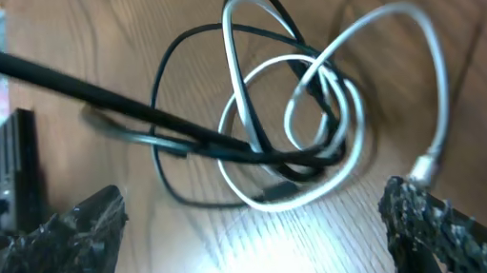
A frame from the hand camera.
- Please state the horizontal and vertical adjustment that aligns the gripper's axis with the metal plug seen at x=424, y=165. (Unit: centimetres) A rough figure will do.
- The sideways and vertical offset from the gripper's axis to the metal plug seen at x=424, y=165 is 10cm to the right and 3cm down.
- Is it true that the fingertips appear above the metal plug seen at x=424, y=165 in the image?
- No.
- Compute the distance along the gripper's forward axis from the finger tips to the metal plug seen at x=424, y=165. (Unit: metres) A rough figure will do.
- Something like 0.07m.
